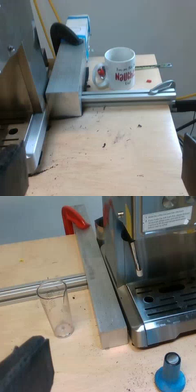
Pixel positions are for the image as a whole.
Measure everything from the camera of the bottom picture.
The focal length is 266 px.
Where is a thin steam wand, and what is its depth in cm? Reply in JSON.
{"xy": [134, 257], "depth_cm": 51.6}
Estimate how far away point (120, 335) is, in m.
0.488
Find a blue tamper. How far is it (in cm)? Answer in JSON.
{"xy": [170, 374], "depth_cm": 41.1}
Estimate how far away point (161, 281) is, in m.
0.557
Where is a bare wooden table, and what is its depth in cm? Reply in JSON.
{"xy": [15, 260], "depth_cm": 73.6}
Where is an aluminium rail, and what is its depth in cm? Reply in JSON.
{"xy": [24, 291], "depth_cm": 59.8}
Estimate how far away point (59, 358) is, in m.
0.495
